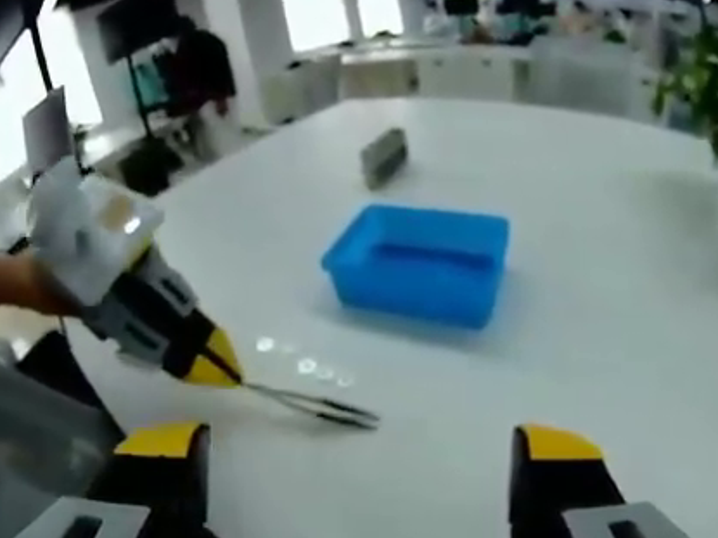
Operator: Please determine how far apart the container near (421, 262) and the tweezers near (308, 405) are. In cm, please. Tell me briefly.
Robot: Around 20.7 cm.
Operator: Is the tweezers near (308, 405) more than 71 cm from where the picture was taken? (yes/no)
Robot: no
Operator: Let me know the depth of the container near (421, 262). In cm, please. Tell me briefly.
Robot: Around 41.3 cm.
Operator: Between pixel (248, 213) and pixel (92, 206), how far is it? In cm, please. Tell me briefly.
Robot: The distance is about 44.1 cm.
